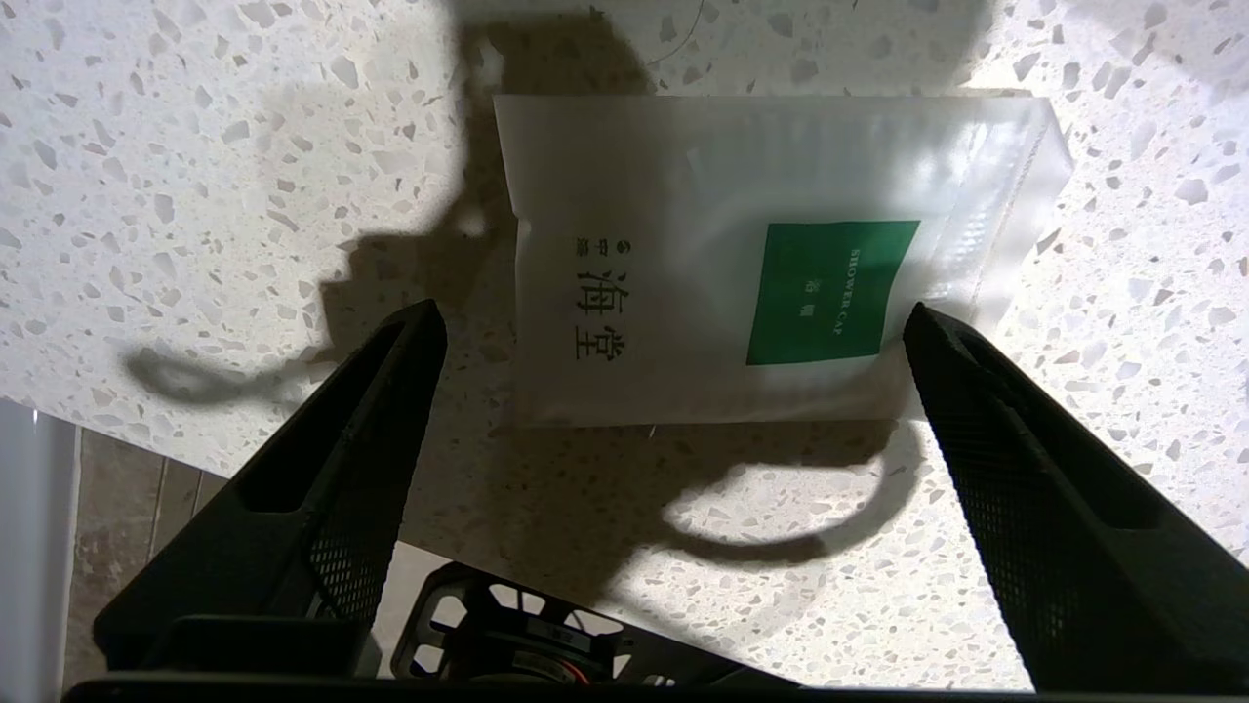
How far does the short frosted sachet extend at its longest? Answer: 3.8 in
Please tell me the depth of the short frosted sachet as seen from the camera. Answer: 4.7 in
